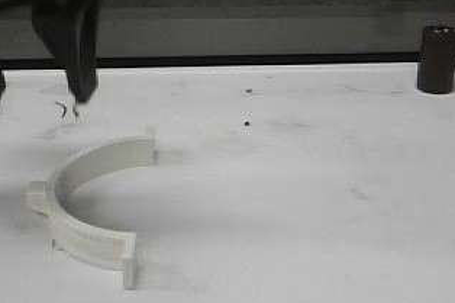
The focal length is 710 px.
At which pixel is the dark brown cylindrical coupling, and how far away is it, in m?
(436, 61), 0.578 m
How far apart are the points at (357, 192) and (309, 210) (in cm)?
4.0
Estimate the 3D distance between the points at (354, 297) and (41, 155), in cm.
24.8
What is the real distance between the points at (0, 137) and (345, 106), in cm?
27.1
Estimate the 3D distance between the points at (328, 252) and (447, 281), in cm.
6.4
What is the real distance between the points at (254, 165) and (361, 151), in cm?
7.9
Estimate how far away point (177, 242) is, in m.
0.409
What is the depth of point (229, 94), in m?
0.605
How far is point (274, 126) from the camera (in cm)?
54.6
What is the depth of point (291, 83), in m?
0.623
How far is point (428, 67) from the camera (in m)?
0.581
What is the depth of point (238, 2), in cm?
62.9
